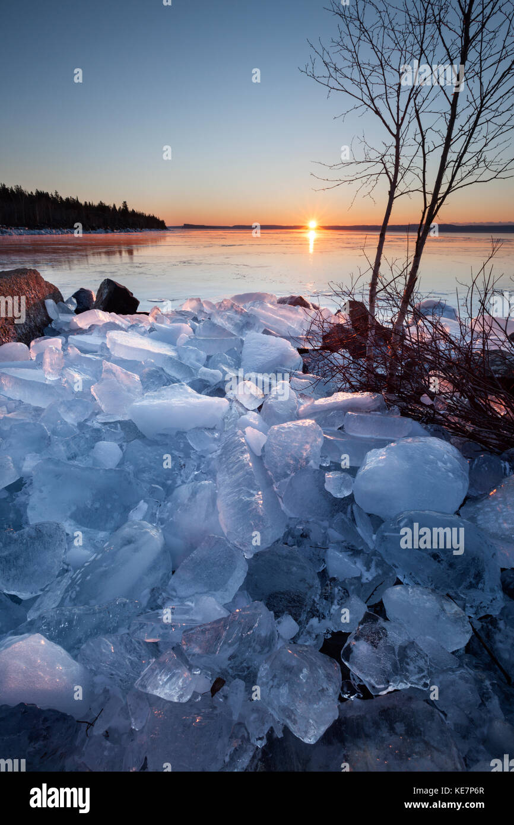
Estimate the camera's range to the clear ice shard at (443, 558).
1. 165.2cm
2. 78.2cm
3. 113.7cm

3

which is nearer, the point at (93, 527) or the point at (497, 611)
1. the point at (497, 611)
2. the point at (93, 527)

1

What is the Euclidean distance between the clear ice shard at (443, 558) and the broken ice fragment at (247, 499)?
1. 36.5cm
2. 51.9cm

2

How far are the point at (504, 647) and the point at (497, 611) from each other?
1. 3.8cm
2. 7.8cm
3. 2.7cm
4. 5.5cm

2

Determine whether the broken ice fragment at (247, 499) is positioned at a distance of less than 60cm from the camera.
1. Yes
2. No

2

